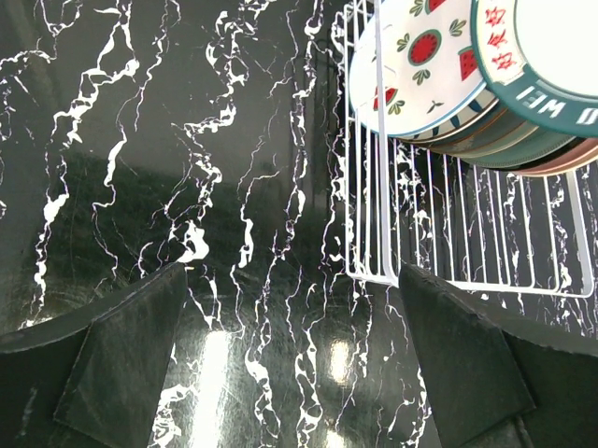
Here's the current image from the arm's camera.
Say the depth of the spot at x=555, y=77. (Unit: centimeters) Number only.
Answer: 25.3
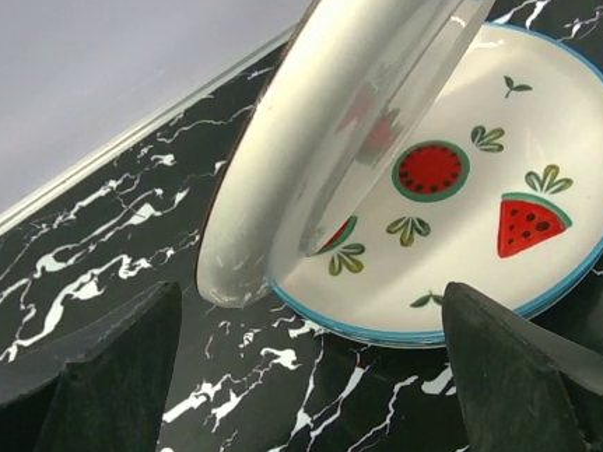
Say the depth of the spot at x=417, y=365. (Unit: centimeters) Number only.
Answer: 26.2
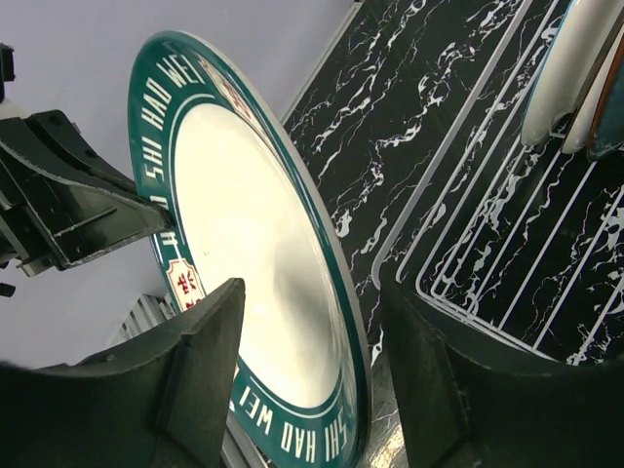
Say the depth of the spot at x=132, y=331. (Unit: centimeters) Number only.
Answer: 73.3
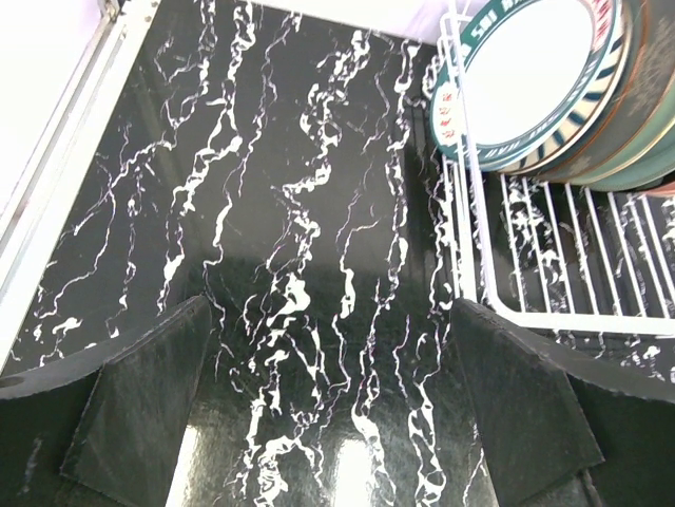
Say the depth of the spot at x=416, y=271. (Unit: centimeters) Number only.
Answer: 44.8
